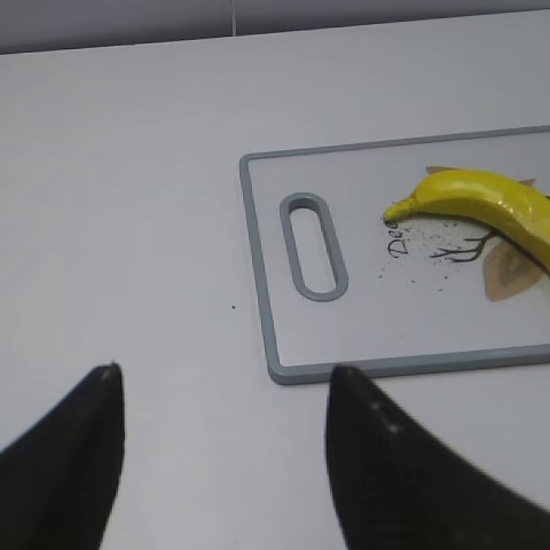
The banana lies ahead of the gripper tips, along the gripper axis, by 31.1 cm.
To reach the banana, the hand has to go right.
